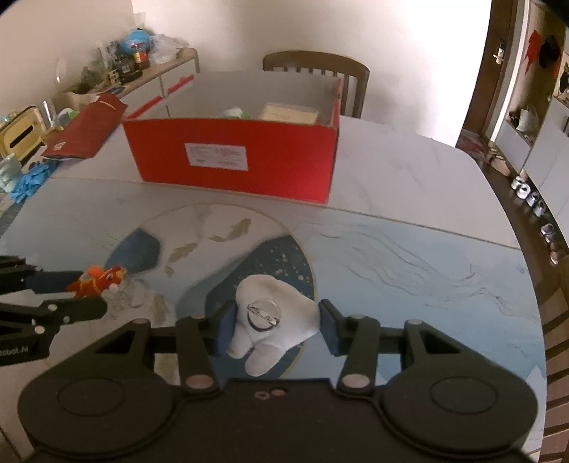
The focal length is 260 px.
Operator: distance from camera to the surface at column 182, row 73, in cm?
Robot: Roughly 92.9 cm.
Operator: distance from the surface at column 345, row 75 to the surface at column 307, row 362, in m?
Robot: Roughly 1.080 m.
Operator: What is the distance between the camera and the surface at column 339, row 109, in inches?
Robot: Roughly 10.9 in.
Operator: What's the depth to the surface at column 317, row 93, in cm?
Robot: Roughly 39.3 cm.
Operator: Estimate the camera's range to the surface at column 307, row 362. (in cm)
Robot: Roughly 20.5 cm.
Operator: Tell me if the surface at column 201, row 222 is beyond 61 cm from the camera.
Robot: No.
